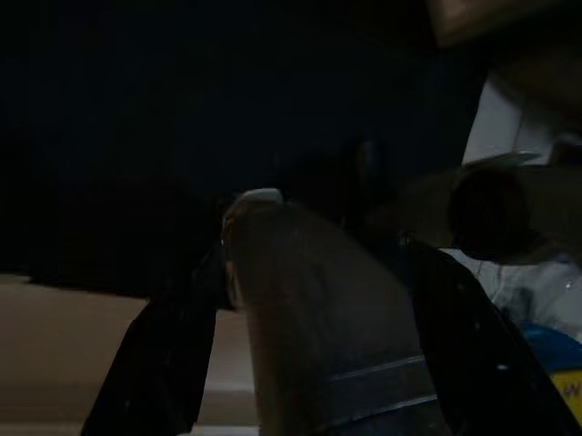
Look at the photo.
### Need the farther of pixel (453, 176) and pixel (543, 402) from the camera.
Pixel (453, 176)

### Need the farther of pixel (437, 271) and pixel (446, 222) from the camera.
Pixel (446, 222)

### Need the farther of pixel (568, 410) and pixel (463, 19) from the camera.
Pixel (463, 19)

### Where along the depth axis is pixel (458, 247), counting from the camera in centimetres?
38.0 cm

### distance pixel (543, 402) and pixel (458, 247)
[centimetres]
33.9 cm

